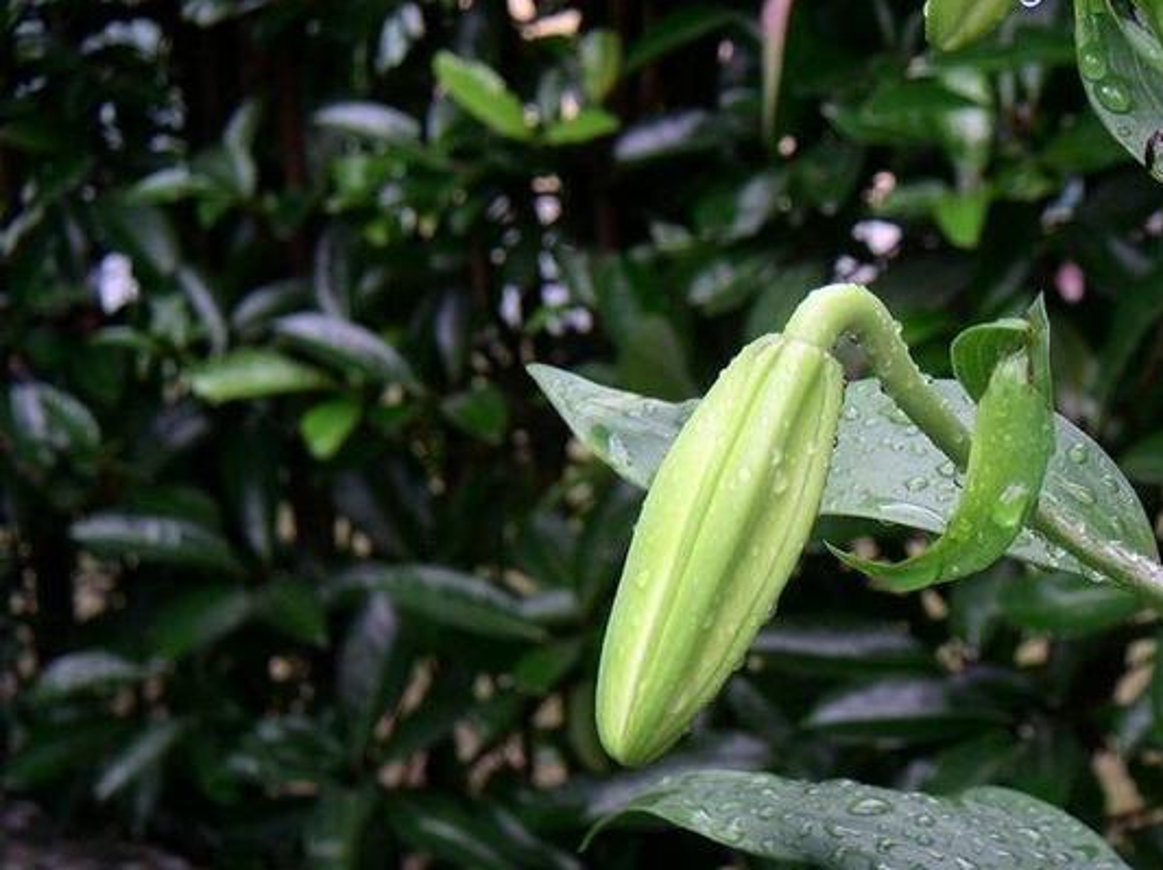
Checking the light green stem segment near (954,445) against the glossy green leaf near (871,461), the one with less depth is the light green stem segment.
End to end, the glossy green leaf near (871,461) spans about 11.9 cm.
